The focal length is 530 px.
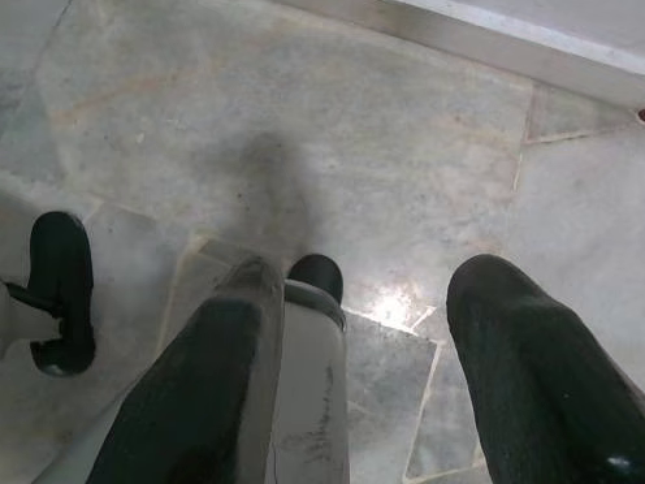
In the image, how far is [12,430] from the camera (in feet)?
2.107

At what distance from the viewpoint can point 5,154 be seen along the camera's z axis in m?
0.645

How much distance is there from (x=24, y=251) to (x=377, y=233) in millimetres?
434

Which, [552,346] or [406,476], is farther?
[406,476]

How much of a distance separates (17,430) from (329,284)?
1.403 feet

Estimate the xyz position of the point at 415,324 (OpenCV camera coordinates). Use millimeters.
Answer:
(110, 98, 622)

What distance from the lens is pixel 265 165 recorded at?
2.073ft

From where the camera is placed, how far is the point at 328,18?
62.7cm

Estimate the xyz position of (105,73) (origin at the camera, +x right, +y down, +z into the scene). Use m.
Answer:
(-0.264, -0.205, 0.641)

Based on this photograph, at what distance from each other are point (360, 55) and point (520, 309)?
1.967 feet

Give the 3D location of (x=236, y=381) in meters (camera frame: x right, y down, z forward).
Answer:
(-0.010, 0.017, 0.062)

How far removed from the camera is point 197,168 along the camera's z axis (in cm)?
63.5

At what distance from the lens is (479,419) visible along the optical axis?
0.282ft

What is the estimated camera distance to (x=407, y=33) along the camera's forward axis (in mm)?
605

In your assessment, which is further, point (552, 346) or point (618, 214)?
point (618, 214)

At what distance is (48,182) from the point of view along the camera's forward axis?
64.3 cm

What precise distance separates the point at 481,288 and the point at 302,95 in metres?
0.574

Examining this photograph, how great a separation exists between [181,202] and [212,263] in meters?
0.083

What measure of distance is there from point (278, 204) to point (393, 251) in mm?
147

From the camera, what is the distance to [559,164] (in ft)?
2.026
